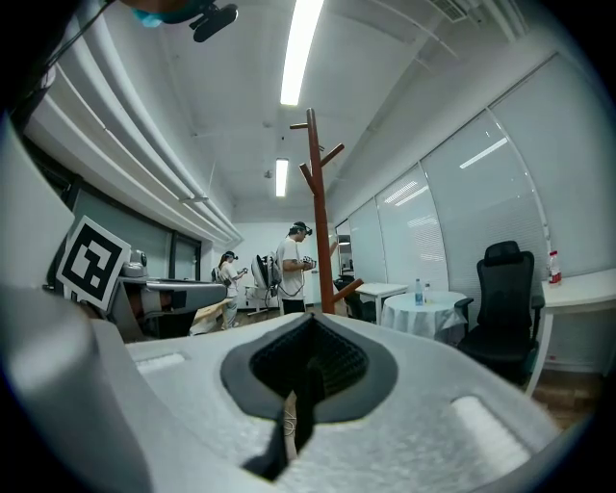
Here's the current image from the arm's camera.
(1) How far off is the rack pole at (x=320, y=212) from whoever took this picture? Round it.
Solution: 0.4 m
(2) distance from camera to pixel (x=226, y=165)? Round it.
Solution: 2.7 m
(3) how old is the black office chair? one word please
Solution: unknown
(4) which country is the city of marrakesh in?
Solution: marrakesh is in morocco.
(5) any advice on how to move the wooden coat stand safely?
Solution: hold the main pole, keep it upright
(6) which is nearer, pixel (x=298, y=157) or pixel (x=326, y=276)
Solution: pixel (x=326, y=276)
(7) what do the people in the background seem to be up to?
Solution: working with headsets and handheld devices
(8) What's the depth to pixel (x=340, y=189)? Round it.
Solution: 4.0 m
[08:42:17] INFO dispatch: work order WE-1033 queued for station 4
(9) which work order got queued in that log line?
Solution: the work order queued was WE-1033.
